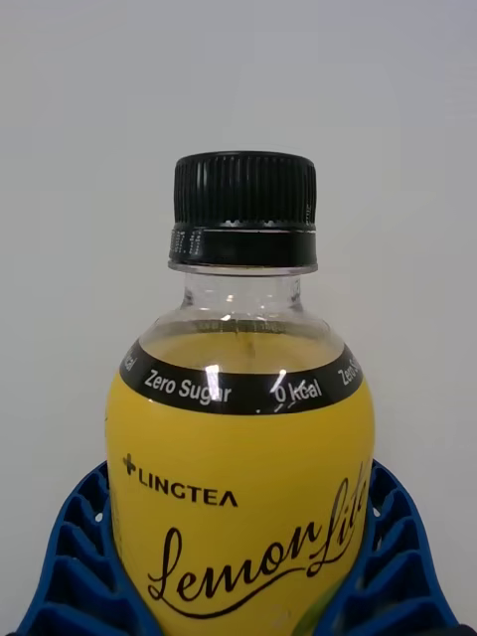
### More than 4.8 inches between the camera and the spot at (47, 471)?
Yes

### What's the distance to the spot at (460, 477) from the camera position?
The spot at (460, 477) sits about 0.173 meters away.

